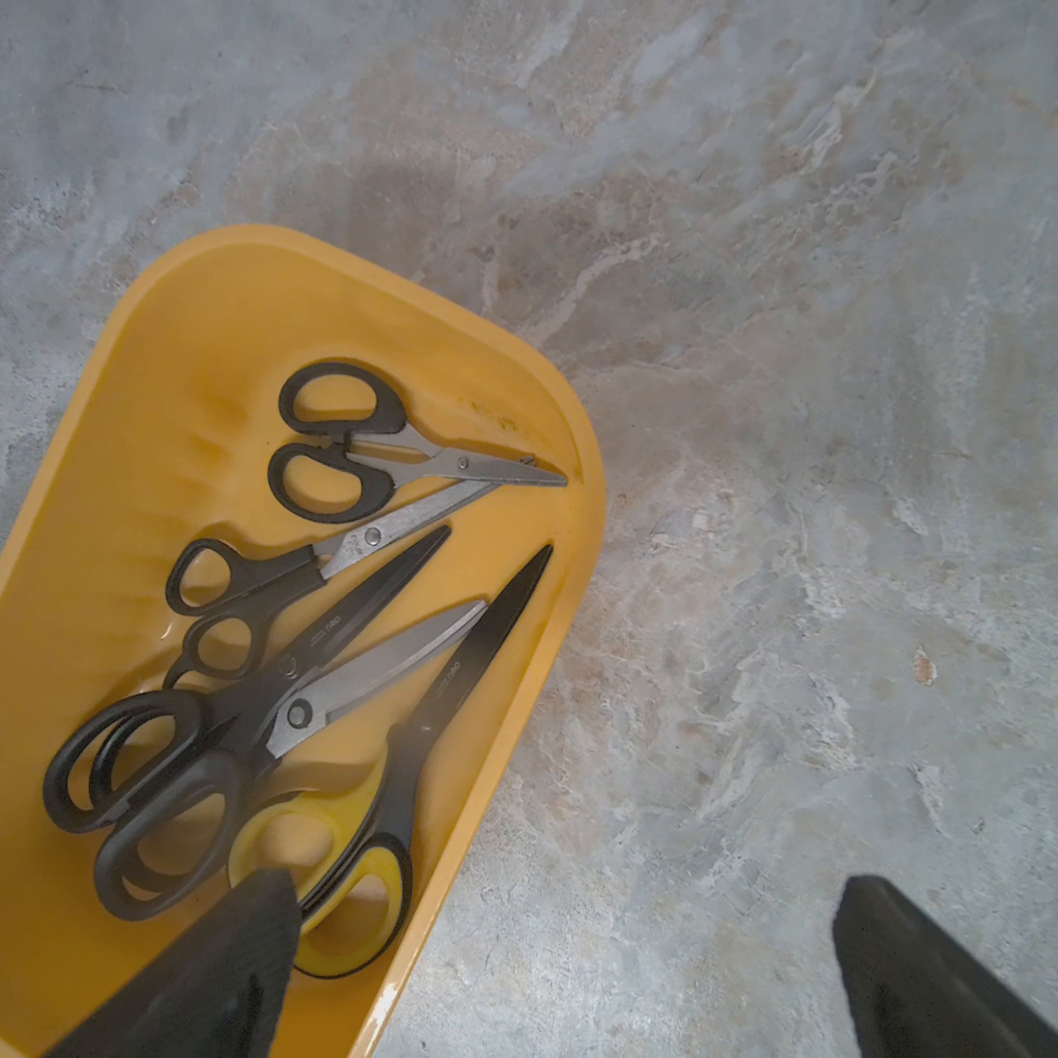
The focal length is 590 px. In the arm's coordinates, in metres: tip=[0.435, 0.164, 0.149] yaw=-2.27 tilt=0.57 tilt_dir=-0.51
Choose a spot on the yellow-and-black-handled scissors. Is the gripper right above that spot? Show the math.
Yellow-and-black-handled scissors: at (368, 817)
Going straight down, the gripper lands at: (612, 730)
Error right in the image ~ -0.090 m
Error up in the image ~ -0.030 m
Image right, in the arm's axes = (cos(yaw), sin(yaw)) = (cos(-2.27), sin(-2.27)) = (-0.644, -0.765)
Image up, in the arm's axes = (-sin(yaw), cos(yaw)) = (0.765, -0.644)
Move = error right * image right + error up * image up = -0.090 * (-0.644, -0.765) + (-0.030) * (0.765, -0.644) = (0.035, 0.088) m
Goal = tip + move = (0.435, 0.164) + (0.035, 0.088) = (0.470, 0.252) m
Length of the move = sqrt(0.035**2 + 0.088**2) = 0.095 m
Lined up (within 0.02 m)? 0.095 >= 0.02, so no
